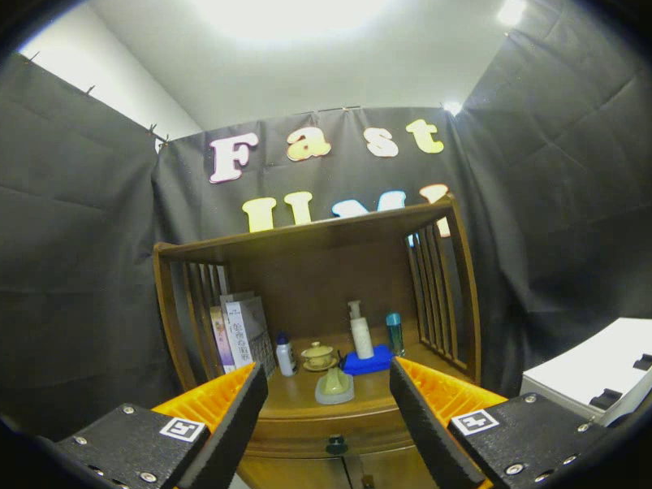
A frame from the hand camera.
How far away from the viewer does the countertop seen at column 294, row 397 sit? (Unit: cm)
46.4 centimeters.

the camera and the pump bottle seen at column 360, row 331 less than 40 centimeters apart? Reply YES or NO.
NO.

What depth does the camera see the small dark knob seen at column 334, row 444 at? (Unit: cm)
33.9 centimeters.

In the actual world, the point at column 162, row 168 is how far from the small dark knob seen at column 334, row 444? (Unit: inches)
62.2 inches.

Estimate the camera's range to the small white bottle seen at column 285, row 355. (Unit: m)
0.582 meters.

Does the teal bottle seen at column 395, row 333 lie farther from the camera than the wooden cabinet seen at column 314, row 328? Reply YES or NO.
NO.

